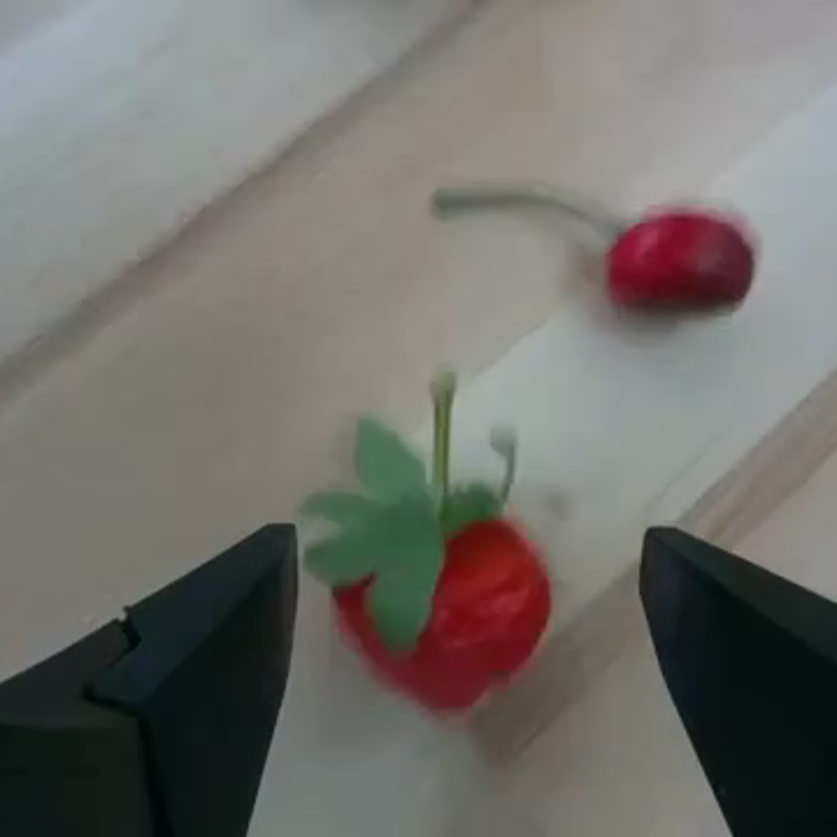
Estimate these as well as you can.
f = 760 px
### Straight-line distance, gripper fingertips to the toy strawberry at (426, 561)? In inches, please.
0.3

